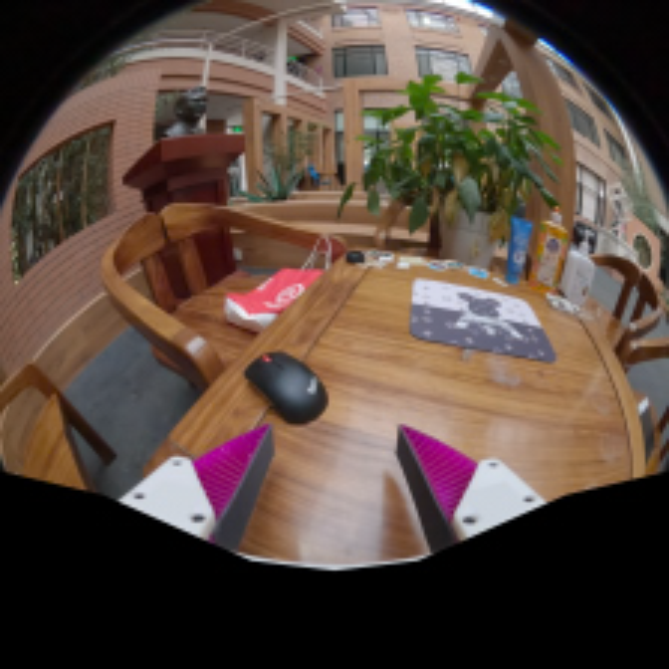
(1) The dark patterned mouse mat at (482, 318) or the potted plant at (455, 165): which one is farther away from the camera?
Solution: potted plant
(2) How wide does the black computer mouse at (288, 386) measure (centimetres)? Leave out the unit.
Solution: 5.1
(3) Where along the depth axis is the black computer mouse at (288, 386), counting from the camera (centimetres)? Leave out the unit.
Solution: 24.9
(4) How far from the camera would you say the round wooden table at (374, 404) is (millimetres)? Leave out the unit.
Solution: 260
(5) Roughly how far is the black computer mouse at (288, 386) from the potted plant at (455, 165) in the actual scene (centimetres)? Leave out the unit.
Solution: 94.9
